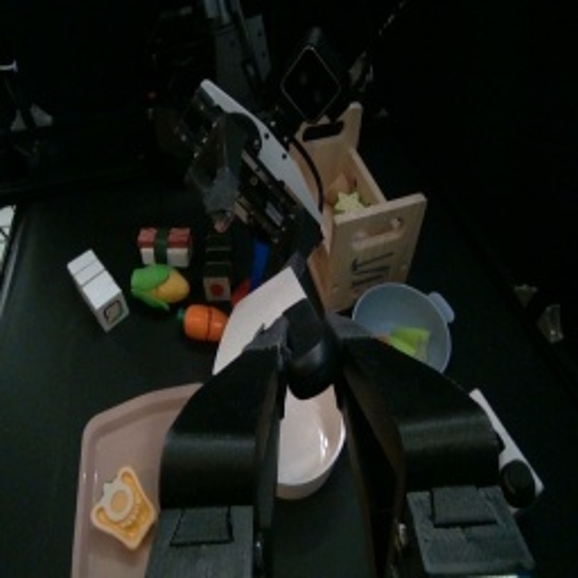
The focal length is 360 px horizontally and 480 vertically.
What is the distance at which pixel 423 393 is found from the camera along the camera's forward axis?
83 mm

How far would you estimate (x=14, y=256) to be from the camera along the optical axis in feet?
1.74

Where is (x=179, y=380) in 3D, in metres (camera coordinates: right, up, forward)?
(-0.134, -0.084, 0.424)

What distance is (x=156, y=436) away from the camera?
0.39 metres

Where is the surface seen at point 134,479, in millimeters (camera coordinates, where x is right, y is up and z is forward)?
(-153, -141, 344)

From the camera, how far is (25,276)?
51.6 centimetres

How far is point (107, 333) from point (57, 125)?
1.201 feet

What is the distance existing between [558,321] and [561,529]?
191mm

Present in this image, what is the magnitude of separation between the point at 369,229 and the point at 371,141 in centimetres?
33.9

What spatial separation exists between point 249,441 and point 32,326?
0.52m

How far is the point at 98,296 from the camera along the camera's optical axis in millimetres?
441

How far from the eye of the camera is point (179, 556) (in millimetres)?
65

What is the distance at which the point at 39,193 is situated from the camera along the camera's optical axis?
605mm

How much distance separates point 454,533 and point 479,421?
18 millimetres

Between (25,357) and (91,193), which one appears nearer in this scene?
(25,357)

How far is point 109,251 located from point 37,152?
250 millimetres

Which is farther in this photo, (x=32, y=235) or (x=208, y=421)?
(x=32, y=235)

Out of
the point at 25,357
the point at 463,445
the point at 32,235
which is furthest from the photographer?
the point at 32,235

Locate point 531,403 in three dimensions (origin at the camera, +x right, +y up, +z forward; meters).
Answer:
(0.282, -0.102, 0.411)

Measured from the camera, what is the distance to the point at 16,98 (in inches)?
23.83

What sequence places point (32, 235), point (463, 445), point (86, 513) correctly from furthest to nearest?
point (32, 235), point (86, 513), point (463, 445)

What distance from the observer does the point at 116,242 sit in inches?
21.91
